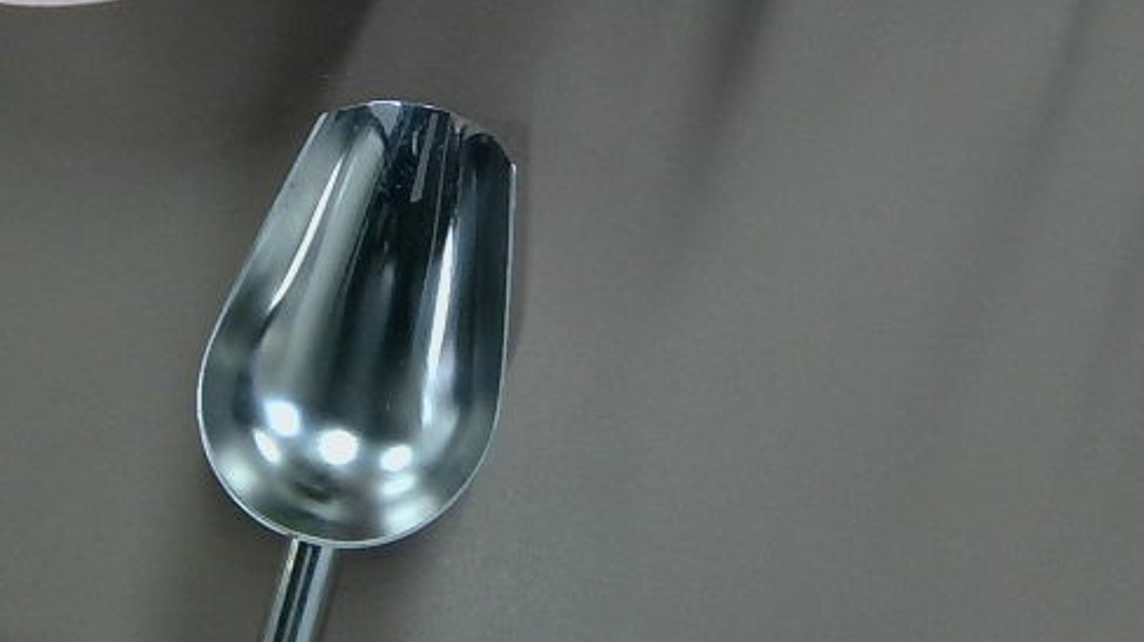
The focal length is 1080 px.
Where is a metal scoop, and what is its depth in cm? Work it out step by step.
Pixel: (357, 347)
Edges: (197, 406), (485, 448)
Span in pixels = √((485 − 197)² + (448 − 406)²) = 291 px
Physical span ≈ 9.6 cm
Depth = focal length × physical span ÷ span in pixels = 1080 × 9.6 ÷ 291 = 35.6 cm
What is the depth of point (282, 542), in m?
0.395
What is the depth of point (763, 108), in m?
0.385
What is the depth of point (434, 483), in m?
0.362
